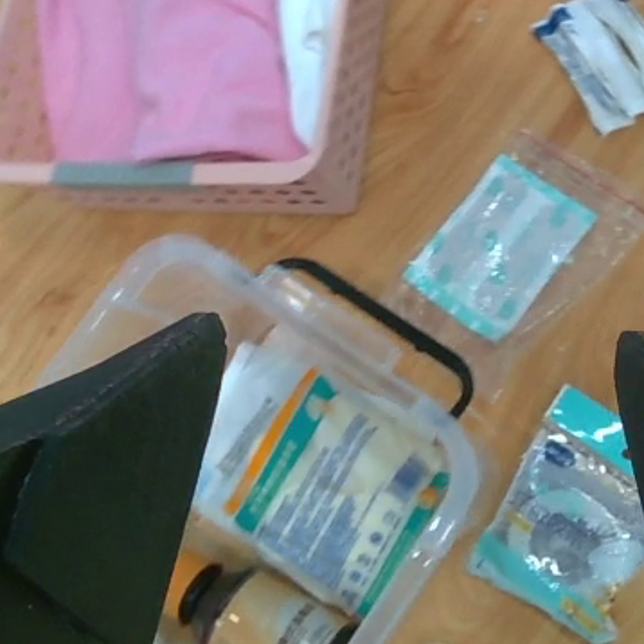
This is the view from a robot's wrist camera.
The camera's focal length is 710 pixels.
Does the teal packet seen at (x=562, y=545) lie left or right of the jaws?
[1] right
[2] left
[1] right
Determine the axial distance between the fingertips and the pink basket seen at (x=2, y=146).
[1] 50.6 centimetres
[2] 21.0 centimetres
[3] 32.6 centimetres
[2] 21.0 centimetres
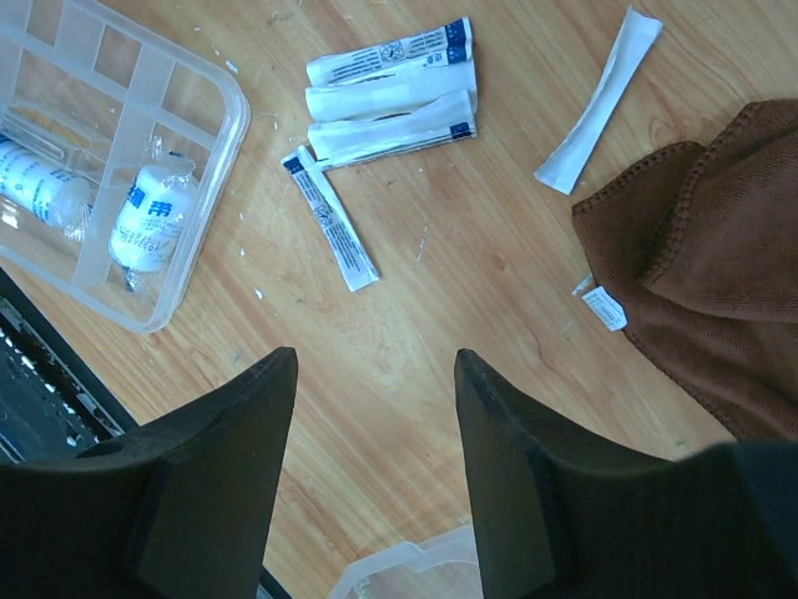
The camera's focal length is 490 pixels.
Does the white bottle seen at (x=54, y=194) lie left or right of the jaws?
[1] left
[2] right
[1] left
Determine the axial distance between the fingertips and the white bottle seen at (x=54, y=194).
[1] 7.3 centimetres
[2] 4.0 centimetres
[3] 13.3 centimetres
[3] 13.3 centimetres
